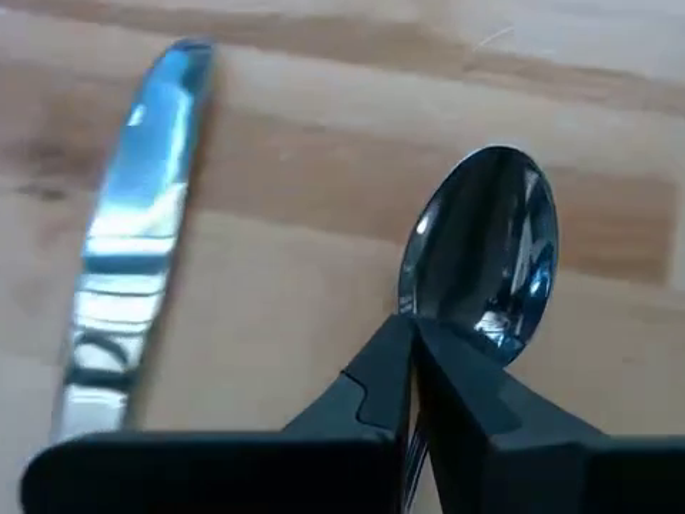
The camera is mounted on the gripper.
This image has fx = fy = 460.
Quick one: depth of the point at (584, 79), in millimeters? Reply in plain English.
110mm from the camera.
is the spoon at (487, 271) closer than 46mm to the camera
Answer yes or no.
no
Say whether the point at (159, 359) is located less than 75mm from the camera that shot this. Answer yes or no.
no
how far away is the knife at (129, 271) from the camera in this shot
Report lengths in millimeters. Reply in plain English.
I'd say 113mm.
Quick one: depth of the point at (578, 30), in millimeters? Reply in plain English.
Close to 111mm.
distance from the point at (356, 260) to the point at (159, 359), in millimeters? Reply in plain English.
Roughly 53mm in a straight line.
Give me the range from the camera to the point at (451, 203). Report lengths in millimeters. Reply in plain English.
104mm.
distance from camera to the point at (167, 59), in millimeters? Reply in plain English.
It's 114mm away.
